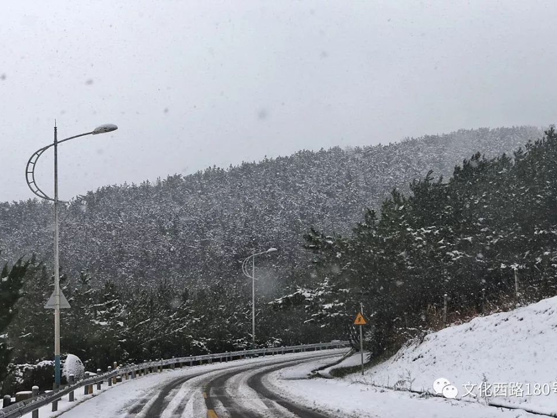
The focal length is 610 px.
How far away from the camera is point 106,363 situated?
35.4 meters

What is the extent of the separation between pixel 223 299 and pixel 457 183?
84.9 ft

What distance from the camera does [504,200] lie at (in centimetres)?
3717

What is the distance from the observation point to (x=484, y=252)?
116 ft

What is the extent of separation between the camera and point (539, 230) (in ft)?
114

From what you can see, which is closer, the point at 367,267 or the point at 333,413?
the point at 333,413

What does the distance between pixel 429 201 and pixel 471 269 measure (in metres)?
6.31

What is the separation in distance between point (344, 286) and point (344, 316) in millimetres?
1828

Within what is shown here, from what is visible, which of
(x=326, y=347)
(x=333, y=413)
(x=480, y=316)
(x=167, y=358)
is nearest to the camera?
(x=333, y=413)

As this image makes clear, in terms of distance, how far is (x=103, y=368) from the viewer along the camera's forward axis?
3455cm

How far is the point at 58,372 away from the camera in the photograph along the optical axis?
17.5 meters

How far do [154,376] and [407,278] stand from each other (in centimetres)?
1448

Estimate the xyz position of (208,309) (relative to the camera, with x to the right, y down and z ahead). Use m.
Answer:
(-5.96, 8.47, 51.39)

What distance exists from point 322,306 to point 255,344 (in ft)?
64.1

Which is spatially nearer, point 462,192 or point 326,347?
point 462,192

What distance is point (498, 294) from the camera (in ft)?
106

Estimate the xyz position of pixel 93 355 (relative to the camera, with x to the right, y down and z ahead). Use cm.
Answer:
(-1050, 829, 3448)

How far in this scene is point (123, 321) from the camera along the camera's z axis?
1526 inches

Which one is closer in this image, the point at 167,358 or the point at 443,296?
the point at 443,296

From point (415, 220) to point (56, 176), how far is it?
24.4 m

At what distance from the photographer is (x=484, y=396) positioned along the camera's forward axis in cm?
1479

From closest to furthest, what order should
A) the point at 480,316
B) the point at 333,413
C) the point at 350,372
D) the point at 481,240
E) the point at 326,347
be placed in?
the point at 333,413 → the point at 480,316 → the point at 350,372 → the point at 481,240 → the point at 326,347

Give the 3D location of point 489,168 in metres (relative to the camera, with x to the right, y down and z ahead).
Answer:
(16.19, -3.09, 46.69)
